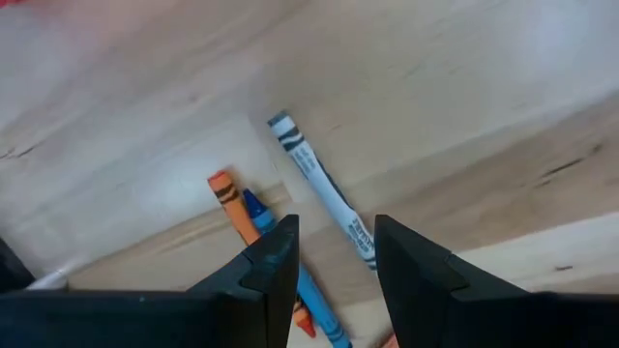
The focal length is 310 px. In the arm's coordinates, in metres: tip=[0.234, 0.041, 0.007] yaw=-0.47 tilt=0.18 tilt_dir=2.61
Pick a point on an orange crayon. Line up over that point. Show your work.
Orange crayon: pixel (224, 188)
Going straight down, the gripper lands at: (345, 208)
Gap right in the image ~ -0.051 m
Gap up in the image ~ 0.005 m
Image right, in the arm's axes = (cos(yaw), sin(yaw)) = (cos(-0.47), sin(-0.47)) = (0.892, -0.453)
Image up, in the arm's axes = (-sin(yaw), cos(yaw)) = (0.453, 0.892)
Move = gap right * image right + gap up * image up = -0.051 * (0.892, -0.453) + 0.005 * (0.453, 0.892) = (-0.043, 0.028) m
Target = tip + move = (0.234, 0.041) + (-0.043, 0.028) = (0.191, 0.069) m
Length of the move = sqrt((-0.043)**2 + 0.028**2) = 0.051 m
Lined up before the move (within 0.02 m)? 0.051 >= 0.02, so no
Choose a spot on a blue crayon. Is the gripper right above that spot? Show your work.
Blue crayon: pixel (263, 217)
Going straight down, the gripper lands at: (345, 208)
Gap right in the image ~ -0.034 m
Gap up in the image ~ -0.007 m
Image right, in the arm's axes = (cos(yaw), sin(yaw)) = (cos(-0.47), sin(-0.47)) = (0.892, -0.453)
Image up, in the arm's axes = (-sin(yaw), cos(yaw)) = (0.453, 0.892)
Move = gap right * image right + gap up * image up = -0.034 * (0.892, -0.453) + (-0.007) * (0.453, 0.892) = (-0.033, 0.009) m
Target = tip + move = (0.234, 0.041) + (-0.033, 0.009) = (0.201, 0.050) m
Length of the move = sqrt((-0.033)**2 + 0.009**2) = 0.034 m
Lined up (within 0.02 m)? 0.034 >= 0.02, so no
